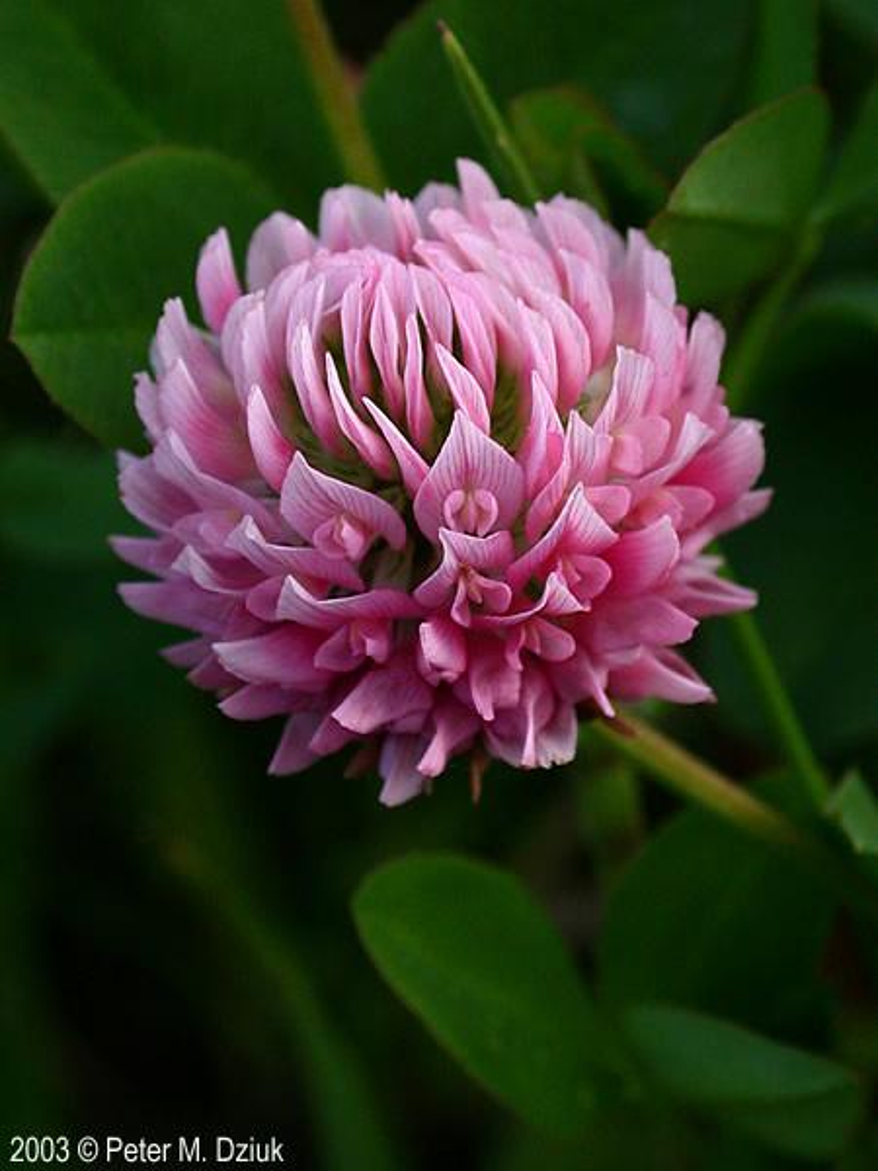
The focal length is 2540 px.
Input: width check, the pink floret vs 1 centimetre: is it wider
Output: Yes
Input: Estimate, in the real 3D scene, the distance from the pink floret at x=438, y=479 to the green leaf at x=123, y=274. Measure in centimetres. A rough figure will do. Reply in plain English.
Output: Straight-line distance, the pink floret at x=438, y=479 to the green leaf at x=123, y=274: 2 centimetres.
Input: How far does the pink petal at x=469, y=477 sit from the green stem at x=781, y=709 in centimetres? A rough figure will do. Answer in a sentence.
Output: As the crow flies, the green stem at x=781, y=709 to the pink petal at x=469, y=477 is 2 centimetres.
